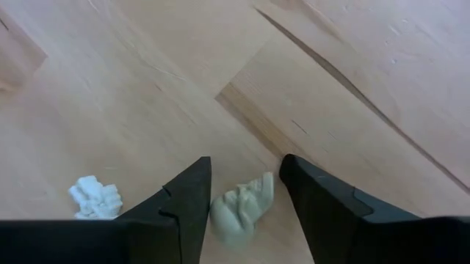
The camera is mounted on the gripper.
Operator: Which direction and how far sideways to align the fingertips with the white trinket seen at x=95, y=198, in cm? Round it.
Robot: Left by 7 centimeters.
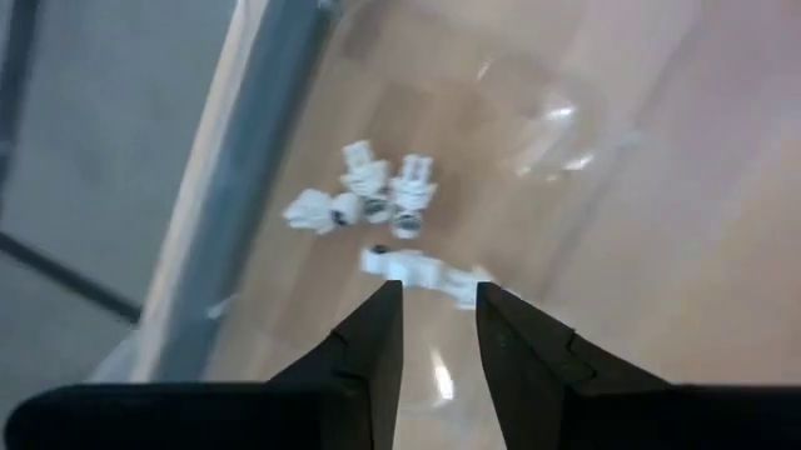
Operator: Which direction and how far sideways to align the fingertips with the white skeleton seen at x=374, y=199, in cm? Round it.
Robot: Left by 2 centimeters.
